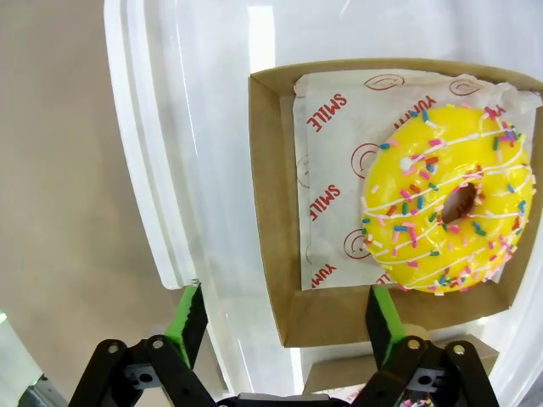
what is distance of pixel x=29, y=234 to the camera
[A] 7.1 inches
[B] 3.6 inches
[C] 27.3 inches
[D] 13.9 inches

A

Give me the depth of pixel x=216, y=92.
[A] 5.1 inches
[B] 23.3 inches
[C] 2.4 inches
[D] 10.9 inches

A

What distance separates pixel x=176, y=253 from the camera?
[A] 5.8 inches
[B] 9.8 inches

A

